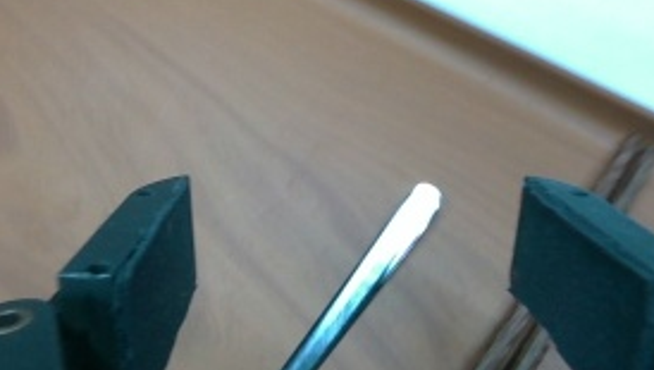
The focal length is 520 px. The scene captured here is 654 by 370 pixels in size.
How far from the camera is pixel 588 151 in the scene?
0.16 m

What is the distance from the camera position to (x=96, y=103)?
181 mm

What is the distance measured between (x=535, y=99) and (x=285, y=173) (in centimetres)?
8.5

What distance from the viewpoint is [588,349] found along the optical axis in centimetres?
8.1

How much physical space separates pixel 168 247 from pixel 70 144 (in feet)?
0.37

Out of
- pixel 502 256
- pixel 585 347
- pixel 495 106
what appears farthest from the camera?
pixel 495 106

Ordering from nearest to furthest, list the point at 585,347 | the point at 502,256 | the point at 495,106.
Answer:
1. the point at 585,347
2. the point at 502,256
3. the point at 495,106

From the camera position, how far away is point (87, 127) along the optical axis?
0.18 m

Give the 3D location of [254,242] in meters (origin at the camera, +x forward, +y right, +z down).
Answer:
(0.156, -0.022, 0.017)

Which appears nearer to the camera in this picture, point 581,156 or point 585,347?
point 585,347

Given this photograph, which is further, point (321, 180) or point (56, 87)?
point (56, 87)

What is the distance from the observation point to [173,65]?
0.19 m

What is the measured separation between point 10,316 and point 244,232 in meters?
0.10

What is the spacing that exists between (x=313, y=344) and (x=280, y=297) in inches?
0.65

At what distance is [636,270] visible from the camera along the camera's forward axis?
69 millimetres

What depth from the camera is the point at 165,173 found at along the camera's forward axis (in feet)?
0.55

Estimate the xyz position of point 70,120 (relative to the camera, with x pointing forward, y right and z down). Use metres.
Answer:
(0.179, -0.090, -0.023)

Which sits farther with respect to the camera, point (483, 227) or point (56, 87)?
point (56, 87)

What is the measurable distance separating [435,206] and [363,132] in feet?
0.11

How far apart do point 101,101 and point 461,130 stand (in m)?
0.12

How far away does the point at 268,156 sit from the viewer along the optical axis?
0.553 feet

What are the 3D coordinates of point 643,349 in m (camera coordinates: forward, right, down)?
(0.069, 0.041, 0.022)

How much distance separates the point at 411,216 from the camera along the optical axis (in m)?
0.16
